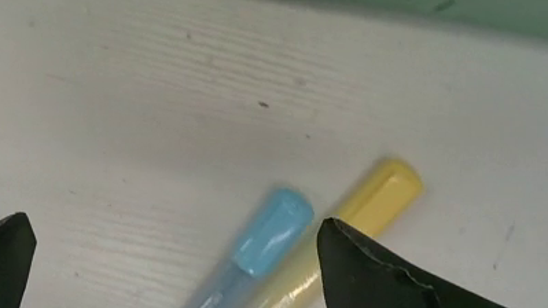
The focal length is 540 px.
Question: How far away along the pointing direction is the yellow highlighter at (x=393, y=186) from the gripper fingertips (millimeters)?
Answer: 78 mm along the approach axis.

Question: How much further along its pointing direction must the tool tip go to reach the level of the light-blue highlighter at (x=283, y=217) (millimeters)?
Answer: 69 mm forward.

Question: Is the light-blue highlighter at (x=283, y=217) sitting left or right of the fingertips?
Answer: I'd say right.

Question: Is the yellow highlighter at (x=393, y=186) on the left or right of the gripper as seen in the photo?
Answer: Right, no doubt.

